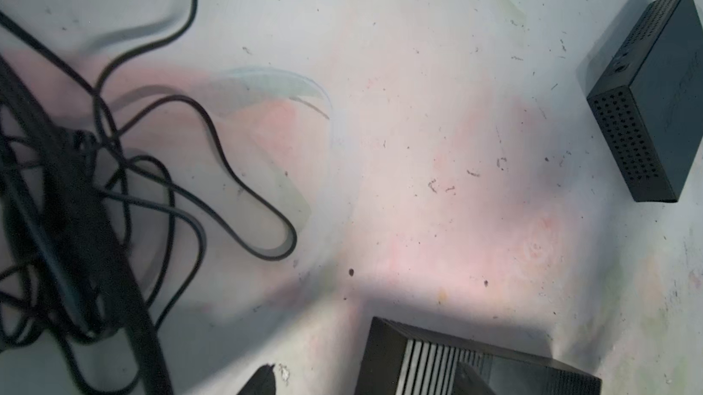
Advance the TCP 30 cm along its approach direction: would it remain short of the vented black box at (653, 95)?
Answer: Nope
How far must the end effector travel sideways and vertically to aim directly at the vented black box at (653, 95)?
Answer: Right: 22.2 cm / up: 6.3 cm
